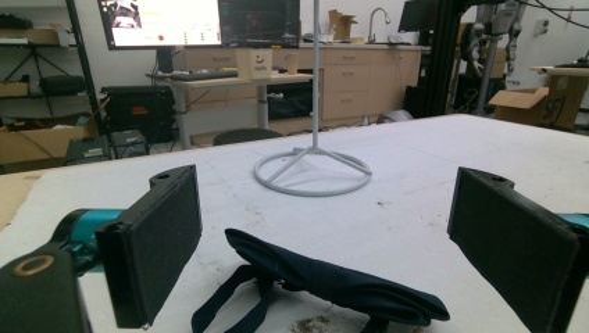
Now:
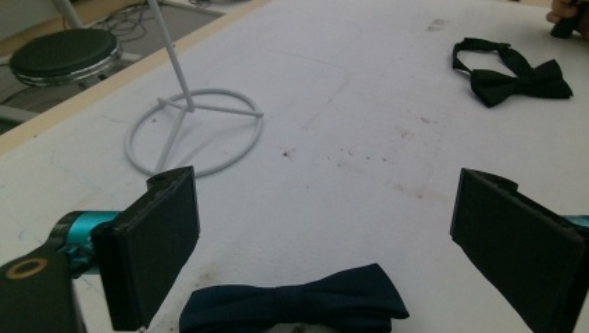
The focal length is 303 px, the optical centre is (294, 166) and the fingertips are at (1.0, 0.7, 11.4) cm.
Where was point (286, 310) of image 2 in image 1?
[318, 276]
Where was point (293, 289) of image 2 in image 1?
[332, 266]
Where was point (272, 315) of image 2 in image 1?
[304, 283]
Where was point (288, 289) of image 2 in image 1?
[323, 263]
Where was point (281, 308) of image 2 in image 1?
[314, 274]
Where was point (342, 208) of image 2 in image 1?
[418, 253]
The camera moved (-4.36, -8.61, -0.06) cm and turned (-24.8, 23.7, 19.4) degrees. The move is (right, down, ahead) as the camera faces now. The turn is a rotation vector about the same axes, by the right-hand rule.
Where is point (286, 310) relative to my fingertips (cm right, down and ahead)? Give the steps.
Same point in image 1: (318, 276)
Lens distortion: small
With the camera's turn undone = (318, 276) rotated by (24.8, -23.7, -19.4) degrees = (205, 150)
Disparity in y = 150 − 310 = -160 px
Pixels from centre = 150 − 166 = -16 px
Depth = (focal length × move down − pixels from centre × move ahead) / disparity = (303 × (-8.61) − (-16) × (-0.06)) / (-160) = (-2608.83 − 0.96) / (-160) = -2609.79 / (-160) = 16.3 cm
Right of the camera = (x − centre x) × depth / focal length = (286 − 294) × 16.3 / 303 = -0.4 cm
Down from the camera = (y − centre y) × depth / focal length = (310 − 166) × 16.3 / 303 = 7.7 cm
Offset = (right, down, depth) − fingertips = (-0.4, 7.7, 16.3) − (1.0, 0.7, 11.4) = (-1.4, 7.0, 4.9) cm
Is that point where the fingertips would close? no
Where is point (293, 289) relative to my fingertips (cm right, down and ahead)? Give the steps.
Same point in image 1: (332, 266)
Lens distortion: small
With the camera's turn undone = (332, 266) rotated by (24.8, -23.7, -19.4) degrees = (214, 136)
Disparity in y = 136 − 289 = -153 px
Pixels from centre = 136 − 166 = -30 px
Depth = (focal length × move down − pixels from centre × move ahead) / disparity = (303 × (-8.61) − (-30) × (-0.06)) / (-153) = (-2608.83 − 1.8) / (-153) = -2610.63 / (-153) = 17.1 cm
Right of the camera = (x − centre x) × depth / focal length = (293 − 294) × 17.1 / 303 = -0.1 cm
Down from the camera = (y − centre y) × depth / focal length = (289 − 166) × 17.1 / 303 = 6.9 cm
Offset = (right, down, depth) − fingertips = (-0.1, 6.9, 17.1) − (1.0, 0.7, 11.4) = (-1.1, 6.2, 5.7) cm
Is that point where the fingertips would close? no
